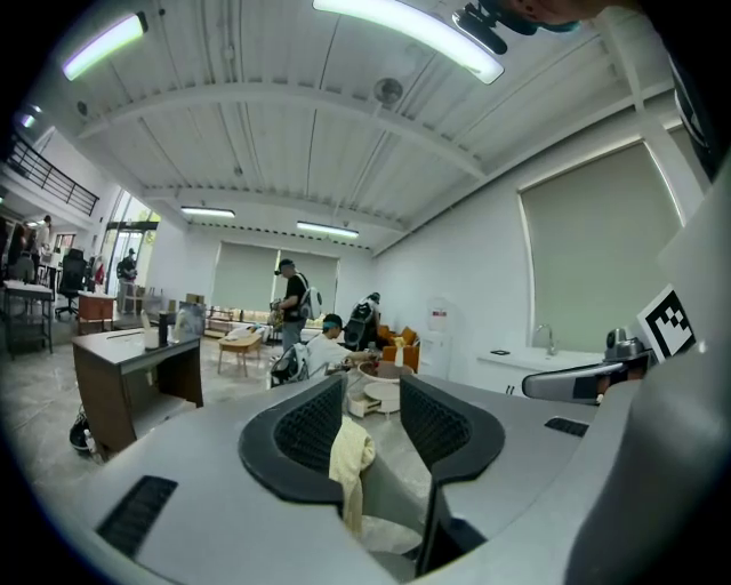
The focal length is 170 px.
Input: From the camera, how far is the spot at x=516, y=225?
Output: 1.442 m
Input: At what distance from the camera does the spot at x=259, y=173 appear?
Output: 1.958 m
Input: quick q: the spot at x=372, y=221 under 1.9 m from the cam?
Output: no
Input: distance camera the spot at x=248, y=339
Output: 2.205 m
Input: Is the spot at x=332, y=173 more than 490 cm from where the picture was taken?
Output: no
